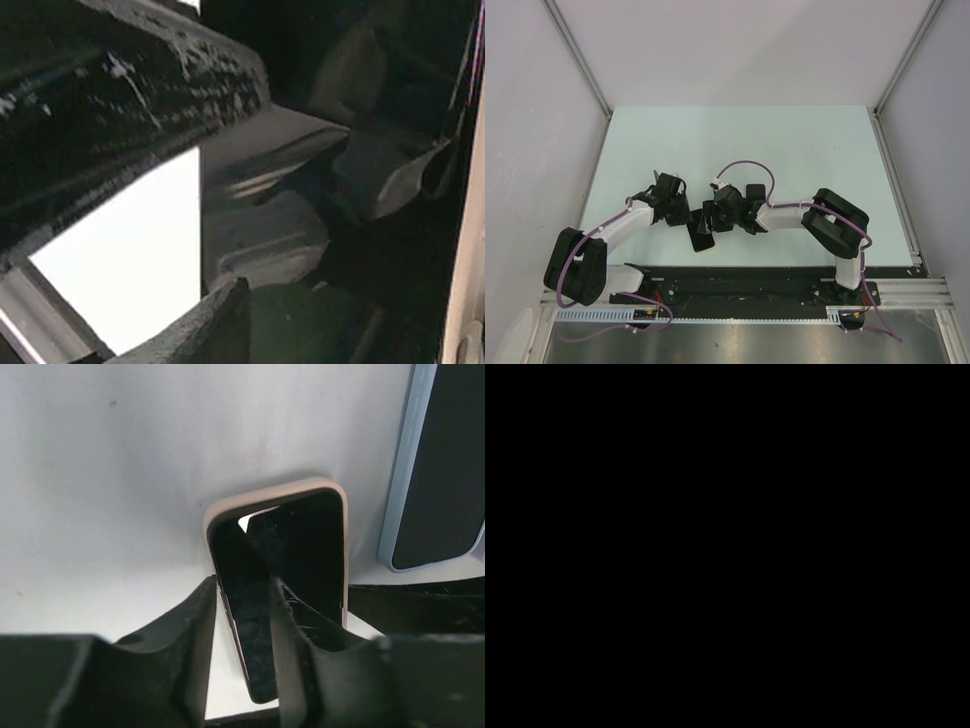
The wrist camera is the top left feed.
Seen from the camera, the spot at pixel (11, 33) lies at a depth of 0.120 metres.
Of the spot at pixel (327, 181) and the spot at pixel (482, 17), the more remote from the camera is the spot at pixel (327, 181).
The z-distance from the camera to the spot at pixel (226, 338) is 0.124 metres.
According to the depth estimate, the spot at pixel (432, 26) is 0.123 metres from the camera.
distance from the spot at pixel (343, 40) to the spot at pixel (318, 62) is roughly 0.008 metres
